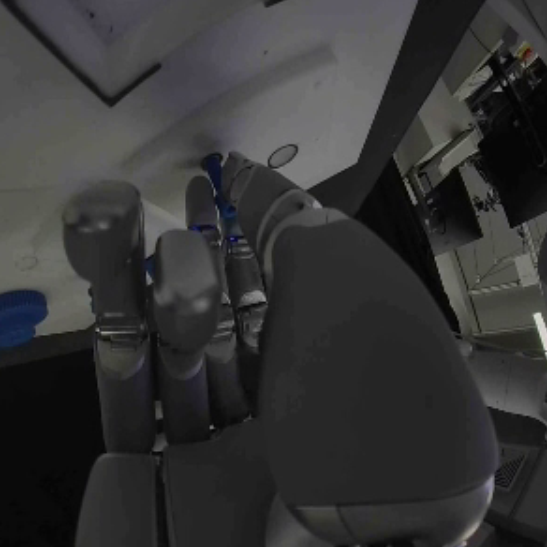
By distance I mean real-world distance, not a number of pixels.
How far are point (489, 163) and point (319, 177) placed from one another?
1.122 meters

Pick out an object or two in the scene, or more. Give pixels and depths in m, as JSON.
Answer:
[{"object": "thin blue peg", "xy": [216, 175], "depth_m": 0.125}]

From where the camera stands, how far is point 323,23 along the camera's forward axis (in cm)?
8.2

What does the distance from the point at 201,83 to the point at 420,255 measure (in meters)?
1.528

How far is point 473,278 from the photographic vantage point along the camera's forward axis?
10.413 feet

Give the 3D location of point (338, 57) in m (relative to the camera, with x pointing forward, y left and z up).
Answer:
(0.103, -0.031, 0.085)

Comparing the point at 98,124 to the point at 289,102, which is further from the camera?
the point at 289,102

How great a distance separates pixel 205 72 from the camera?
3.22 inches

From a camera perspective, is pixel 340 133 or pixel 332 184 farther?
pixel 332 184

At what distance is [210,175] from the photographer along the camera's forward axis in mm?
125

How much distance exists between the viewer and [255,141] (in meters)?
0.130

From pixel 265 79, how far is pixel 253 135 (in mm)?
31

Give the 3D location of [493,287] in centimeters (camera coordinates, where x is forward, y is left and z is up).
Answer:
(279.7, -318.9, -18.4)

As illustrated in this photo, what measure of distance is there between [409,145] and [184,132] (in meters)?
1.596

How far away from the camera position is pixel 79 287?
175 millimetres

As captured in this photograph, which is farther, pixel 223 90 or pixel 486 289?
pixel 486 289

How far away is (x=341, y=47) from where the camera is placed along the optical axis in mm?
98

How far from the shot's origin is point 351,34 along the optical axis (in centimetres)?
9.2
